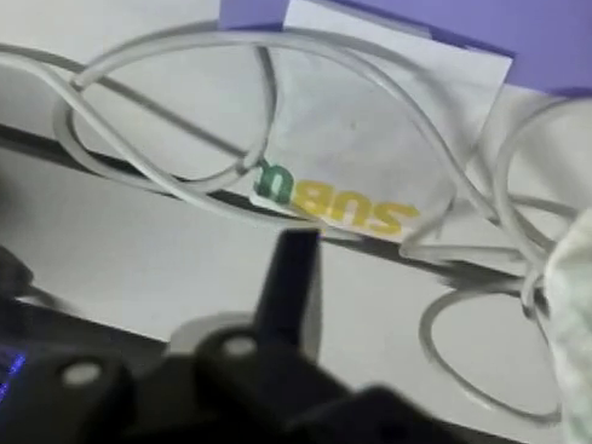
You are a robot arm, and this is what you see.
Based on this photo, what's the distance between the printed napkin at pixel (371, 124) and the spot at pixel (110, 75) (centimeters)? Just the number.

16.3

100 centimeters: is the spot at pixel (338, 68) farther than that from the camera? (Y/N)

N

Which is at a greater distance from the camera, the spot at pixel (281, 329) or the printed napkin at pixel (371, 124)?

printed napkin at pixel (371, 124)

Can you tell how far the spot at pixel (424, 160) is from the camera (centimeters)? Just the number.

52.7

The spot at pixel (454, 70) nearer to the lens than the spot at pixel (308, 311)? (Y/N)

N

